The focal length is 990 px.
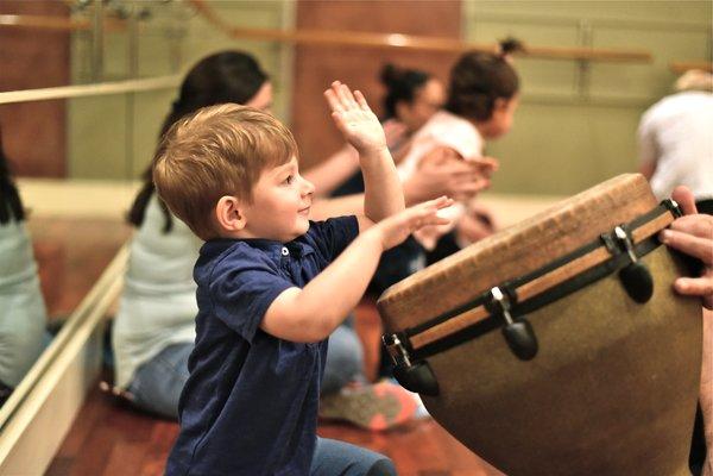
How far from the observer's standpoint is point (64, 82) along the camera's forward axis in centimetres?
248

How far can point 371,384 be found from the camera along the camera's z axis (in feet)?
8.88

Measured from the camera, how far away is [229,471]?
4.67 feet

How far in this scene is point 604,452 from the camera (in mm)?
1338

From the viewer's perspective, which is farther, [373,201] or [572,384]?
[373,201]

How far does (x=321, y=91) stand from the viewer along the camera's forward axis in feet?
19.1

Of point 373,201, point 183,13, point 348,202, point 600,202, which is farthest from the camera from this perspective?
point 183,13

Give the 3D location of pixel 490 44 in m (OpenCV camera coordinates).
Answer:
(0.78, -1.13, 5.76)

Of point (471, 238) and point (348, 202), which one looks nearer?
point (348, 202)

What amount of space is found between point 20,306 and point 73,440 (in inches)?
17.5

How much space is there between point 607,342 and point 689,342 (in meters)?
0.16

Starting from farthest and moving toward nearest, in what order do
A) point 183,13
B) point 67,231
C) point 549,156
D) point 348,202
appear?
1. point 549,156
2. point 183,13
3. point 67,231
4. point 348,202

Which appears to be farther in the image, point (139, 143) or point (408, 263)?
point (139, 143)

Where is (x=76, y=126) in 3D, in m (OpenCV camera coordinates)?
(-0.84, -0.33, 2.96)

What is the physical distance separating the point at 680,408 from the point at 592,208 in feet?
1.06

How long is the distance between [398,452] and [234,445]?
1033mm

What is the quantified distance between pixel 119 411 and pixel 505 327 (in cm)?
163

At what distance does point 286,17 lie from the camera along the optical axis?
574 cm

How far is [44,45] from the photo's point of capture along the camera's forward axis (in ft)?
7.50

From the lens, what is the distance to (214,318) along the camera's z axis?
1410mm

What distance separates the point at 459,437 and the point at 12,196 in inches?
45.7

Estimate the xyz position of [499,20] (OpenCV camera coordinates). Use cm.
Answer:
(84, -128, 580)

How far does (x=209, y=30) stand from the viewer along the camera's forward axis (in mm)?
5473
